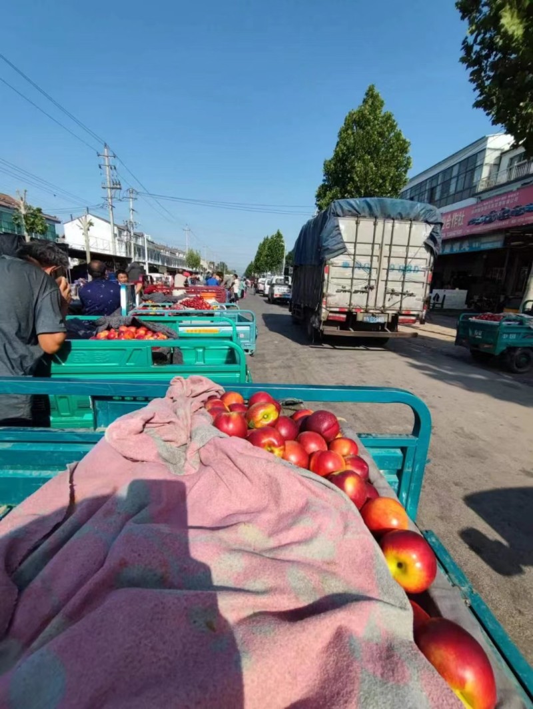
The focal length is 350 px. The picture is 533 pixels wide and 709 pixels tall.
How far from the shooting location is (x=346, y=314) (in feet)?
33.0

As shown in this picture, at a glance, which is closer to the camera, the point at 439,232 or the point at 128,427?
the point at 128,427

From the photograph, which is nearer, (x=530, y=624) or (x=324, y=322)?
(x=530, y=624)

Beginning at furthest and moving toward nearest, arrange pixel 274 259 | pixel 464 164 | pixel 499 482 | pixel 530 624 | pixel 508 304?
pixel 274 259 → pixel 464 164 → pixel 508 304 → pixel 499 482 → pixel 530 624

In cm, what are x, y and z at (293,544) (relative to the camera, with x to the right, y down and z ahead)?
(9, 66, 122)

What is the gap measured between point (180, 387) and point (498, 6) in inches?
350

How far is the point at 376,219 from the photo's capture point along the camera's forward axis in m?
9.45

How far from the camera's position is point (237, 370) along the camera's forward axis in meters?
3.75

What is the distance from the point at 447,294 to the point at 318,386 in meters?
23.6

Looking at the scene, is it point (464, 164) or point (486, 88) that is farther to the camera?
point (464, 164)

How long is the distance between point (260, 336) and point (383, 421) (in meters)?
7.71

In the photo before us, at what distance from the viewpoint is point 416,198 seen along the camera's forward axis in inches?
1411

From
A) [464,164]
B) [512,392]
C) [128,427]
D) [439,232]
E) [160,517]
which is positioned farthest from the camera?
[464,164]

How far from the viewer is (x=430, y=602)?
1.33 metres

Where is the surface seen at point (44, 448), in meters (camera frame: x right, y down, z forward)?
(-1.25, 0.53, 1.98)

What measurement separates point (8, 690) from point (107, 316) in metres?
4.90

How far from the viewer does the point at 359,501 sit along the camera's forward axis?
160 cm

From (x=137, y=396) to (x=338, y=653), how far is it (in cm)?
162

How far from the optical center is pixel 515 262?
1995cm

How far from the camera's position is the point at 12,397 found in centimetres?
263

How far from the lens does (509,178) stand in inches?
877

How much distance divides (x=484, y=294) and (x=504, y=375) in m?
16.7

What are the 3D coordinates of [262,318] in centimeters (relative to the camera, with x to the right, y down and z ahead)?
(-22, -178, 1756)
